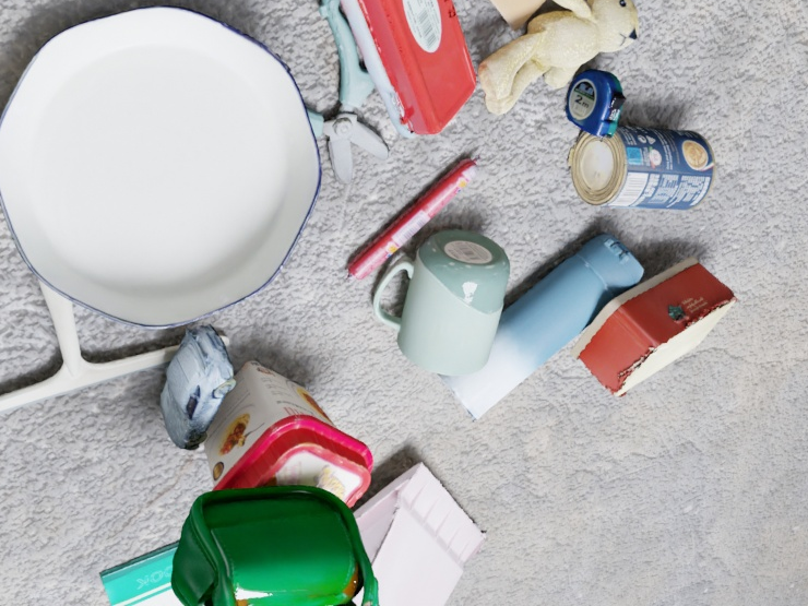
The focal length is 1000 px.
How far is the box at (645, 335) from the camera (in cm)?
97.8
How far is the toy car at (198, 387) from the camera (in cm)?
79.3
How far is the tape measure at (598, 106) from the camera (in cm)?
85.4
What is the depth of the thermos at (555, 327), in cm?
95.5
